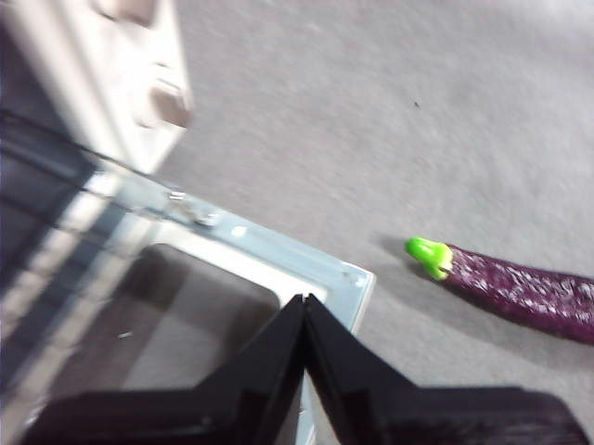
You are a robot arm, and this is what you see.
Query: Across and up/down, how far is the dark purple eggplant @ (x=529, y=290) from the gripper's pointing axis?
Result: 14.5 cm right / 6.6 cm down
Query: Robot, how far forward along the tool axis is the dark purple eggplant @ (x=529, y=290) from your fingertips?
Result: 13.6 cm
